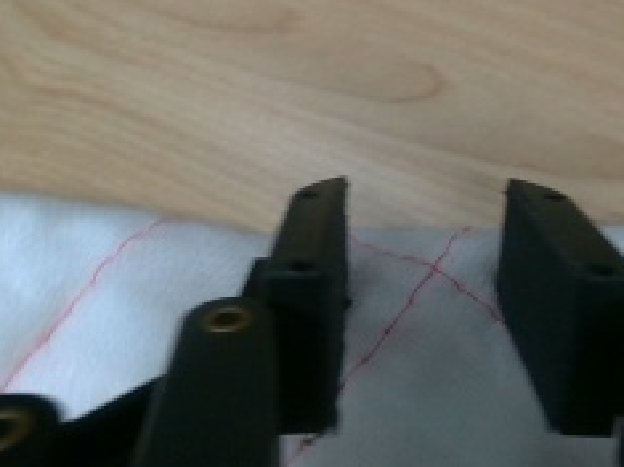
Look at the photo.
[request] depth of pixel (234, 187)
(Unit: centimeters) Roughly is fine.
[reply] approximately 13 centimeters
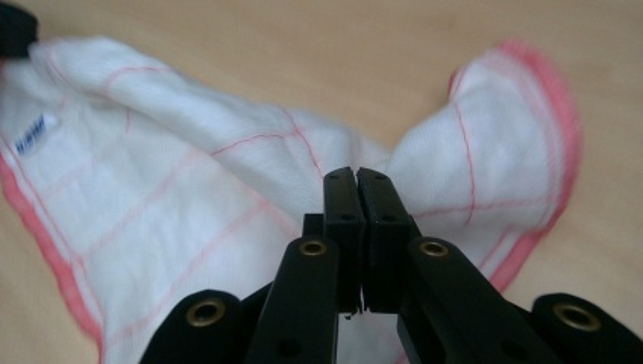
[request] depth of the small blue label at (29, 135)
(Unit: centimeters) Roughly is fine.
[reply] approximately 19 centimeters
